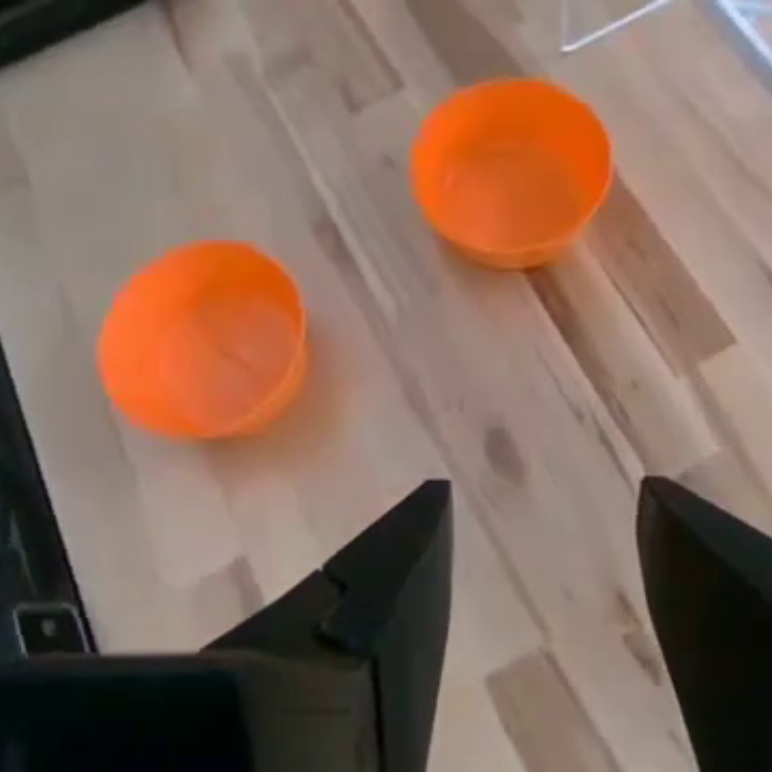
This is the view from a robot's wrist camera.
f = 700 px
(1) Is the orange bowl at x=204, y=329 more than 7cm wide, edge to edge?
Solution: Yes.
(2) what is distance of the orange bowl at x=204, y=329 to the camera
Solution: ~17.3in.
